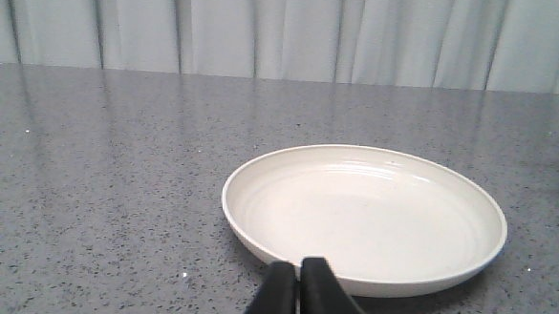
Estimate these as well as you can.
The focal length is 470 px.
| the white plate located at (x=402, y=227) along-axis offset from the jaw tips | 20.1 cm |
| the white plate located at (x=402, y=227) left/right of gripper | right |
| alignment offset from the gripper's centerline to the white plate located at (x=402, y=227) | right: 8.0 cm; down: 9.3 cm |
